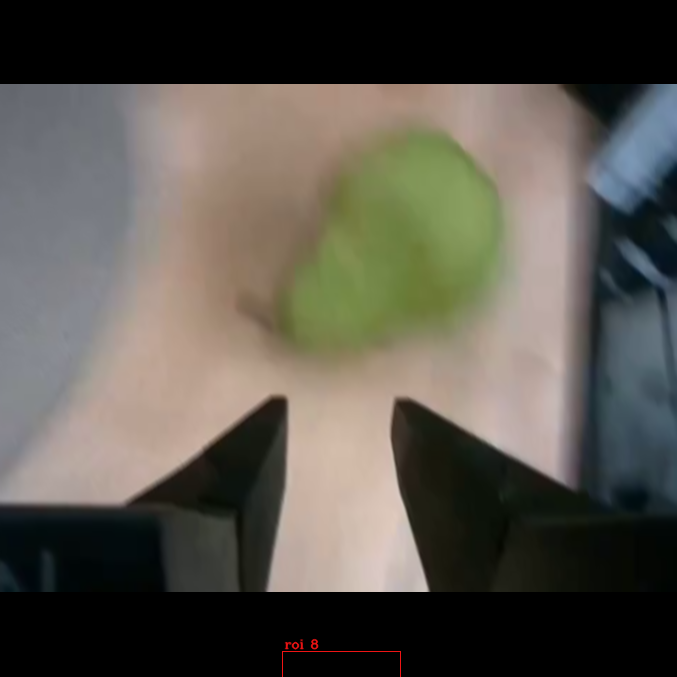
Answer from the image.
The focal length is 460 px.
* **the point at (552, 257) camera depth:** 32.1 centimeters
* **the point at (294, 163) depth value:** 22.3 centimeters
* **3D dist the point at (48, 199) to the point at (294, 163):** 11.3 centimeters
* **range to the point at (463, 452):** 7.7 centimeters
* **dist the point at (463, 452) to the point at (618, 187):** 43.4 centimeters
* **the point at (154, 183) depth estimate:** 17.6 centimeters
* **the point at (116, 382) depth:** 14.3 centimeters
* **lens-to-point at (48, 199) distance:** 15.2 centimeters
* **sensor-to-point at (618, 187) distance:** 41.8 centimeters
